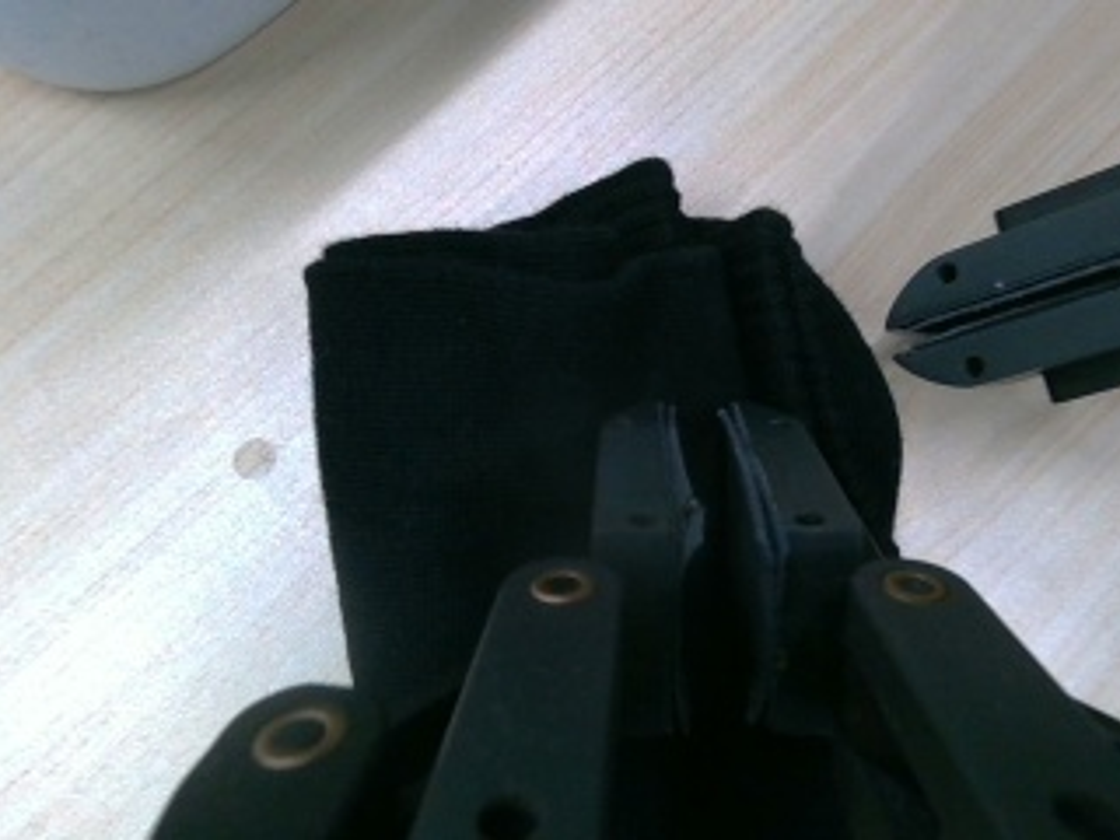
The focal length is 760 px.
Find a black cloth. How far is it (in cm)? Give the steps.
Position in the image: (502, 334)
Opposite edges: (323, 484), (857, 340)
Size in pixels = √((857 − 323)² + (484 − 340)²) = 553 px
Physical size ≈ 7.4 cm
Distance = focal length × physical size / size in pixels = 760 × 7.4 / 553 = 10.2 cm
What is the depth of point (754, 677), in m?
0.080
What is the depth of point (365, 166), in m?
0.129
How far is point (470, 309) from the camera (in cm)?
9.2
